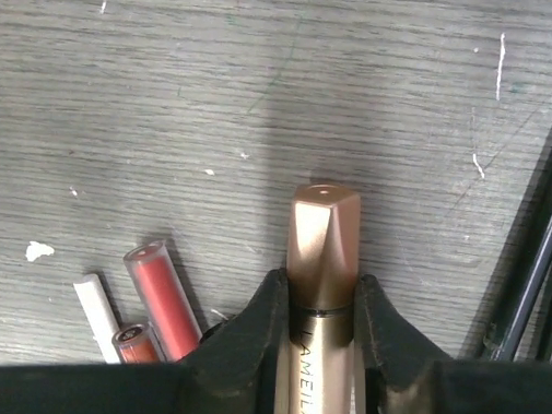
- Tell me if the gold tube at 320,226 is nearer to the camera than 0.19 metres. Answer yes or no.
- yes
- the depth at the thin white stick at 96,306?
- Roughly 16.3 centimetres from the viewpoint.
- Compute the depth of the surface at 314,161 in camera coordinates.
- It's roughly 13.7 centimetres from the lens.
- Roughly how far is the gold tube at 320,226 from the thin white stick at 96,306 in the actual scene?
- The distance is about 8.6 centimetres.
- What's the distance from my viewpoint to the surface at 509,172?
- It's about 12.7 centimetres away.
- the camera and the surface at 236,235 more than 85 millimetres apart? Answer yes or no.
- yes
